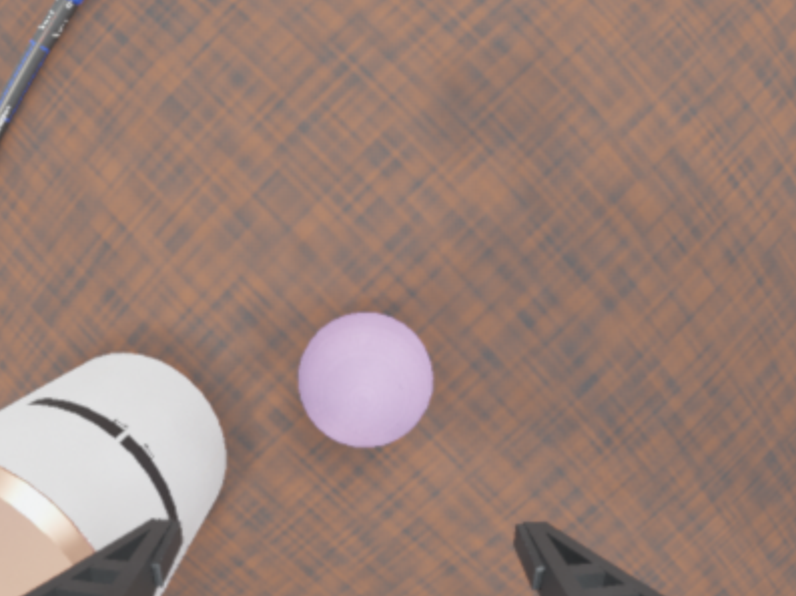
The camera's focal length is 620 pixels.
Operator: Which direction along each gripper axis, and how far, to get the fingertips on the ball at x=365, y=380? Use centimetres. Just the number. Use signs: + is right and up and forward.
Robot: (0.4, 1.1, 6.5)
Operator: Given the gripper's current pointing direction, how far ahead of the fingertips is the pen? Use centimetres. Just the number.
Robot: 10.9
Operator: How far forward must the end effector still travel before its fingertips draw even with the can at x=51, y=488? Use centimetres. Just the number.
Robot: 0.9
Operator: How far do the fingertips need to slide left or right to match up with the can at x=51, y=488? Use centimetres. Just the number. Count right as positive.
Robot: -6.6
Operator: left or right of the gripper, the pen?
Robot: left
